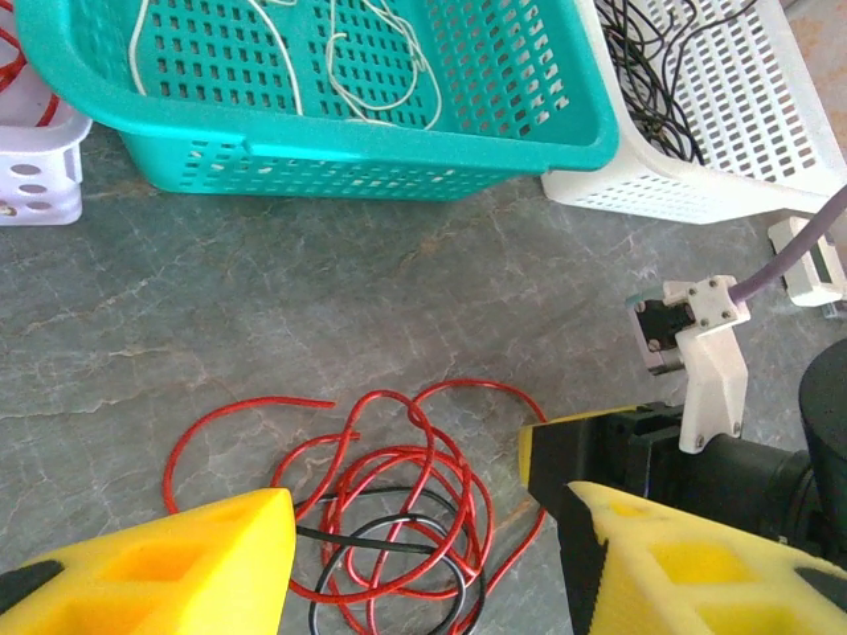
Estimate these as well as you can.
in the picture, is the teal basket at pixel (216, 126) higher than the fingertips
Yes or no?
Yes.
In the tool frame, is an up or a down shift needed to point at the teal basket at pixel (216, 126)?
Up.
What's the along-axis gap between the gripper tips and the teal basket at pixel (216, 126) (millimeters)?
112 mm.
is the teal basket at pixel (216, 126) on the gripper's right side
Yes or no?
No.
